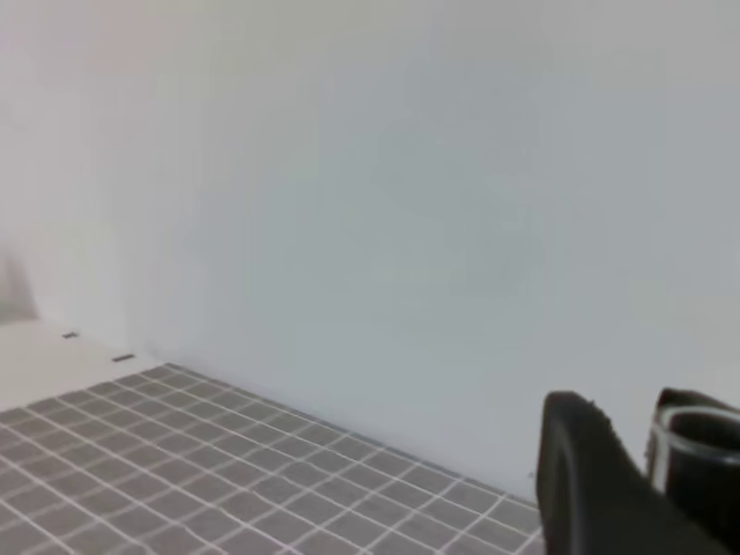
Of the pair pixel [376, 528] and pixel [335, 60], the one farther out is pixel [335, 60].
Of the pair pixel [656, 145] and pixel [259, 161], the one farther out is pixel [259, 161].
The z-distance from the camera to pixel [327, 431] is seventy-nine centimetres.
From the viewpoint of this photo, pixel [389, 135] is sixty-nine centimetres away.
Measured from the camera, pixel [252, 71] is seventy-nine centimetres away.
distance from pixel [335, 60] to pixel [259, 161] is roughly fifteen centimetres
